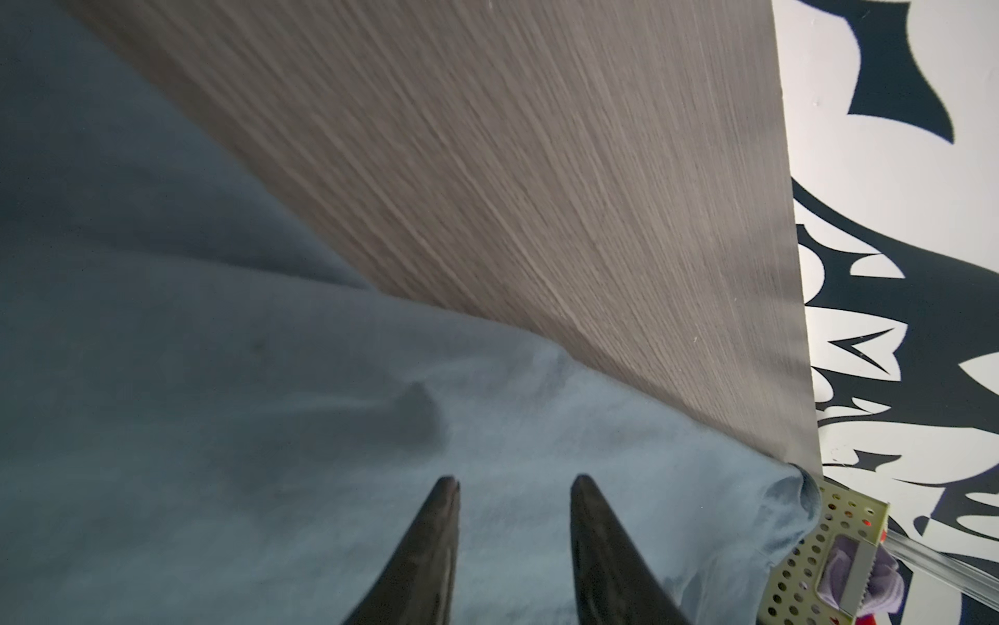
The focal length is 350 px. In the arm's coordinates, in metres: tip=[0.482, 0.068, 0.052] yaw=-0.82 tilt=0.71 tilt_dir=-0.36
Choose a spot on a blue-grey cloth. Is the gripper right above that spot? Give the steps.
Blue-grey cloth: pixel (241, 409)
Going straight down, the gripper lands at: (449, 447)
Error right in the image ≈ -0.053 m
Error up in the image ≈ 0.029 m
Image right, in the arm's axes = (cos(yaw), sin(yaw)) = (cos(-0.82), sin(-0.82)) = (0.682, -0.731)
Image up, in the arm's axes = (-sin(yaw), cos(yaw)) = (0.731, 0.682)
Move = error right × image right + error up × image up = -0.053 × (0.682, -0.731) + 0.029 × (0.731, 0.682) = (-0.015, 0.059) m
Goal = tip + move = (0.482, 0.068) + (-0.015, 0.059) = (0.467, 0.127) m
Distance to move = √((-0.015)² + 0.059²) = 0.061 m
Lined up (within 0.02 m)? 0.061 ≥ 0.02, so no
